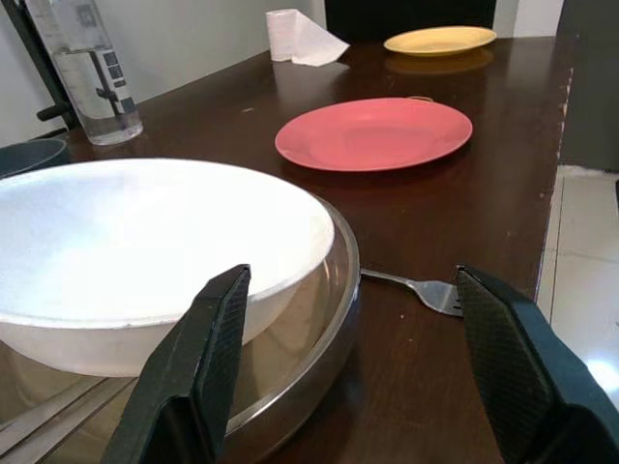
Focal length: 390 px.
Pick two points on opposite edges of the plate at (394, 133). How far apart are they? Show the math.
Actual span ≈ 19.8 cm
Opposite edges: (275, 141), (472, 128)
Apparent span = √((472 − 275)² + (141 − 128)²) = 197 px
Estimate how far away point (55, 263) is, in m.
0.18
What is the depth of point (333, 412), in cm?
17.0
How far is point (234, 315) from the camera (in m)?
0.09
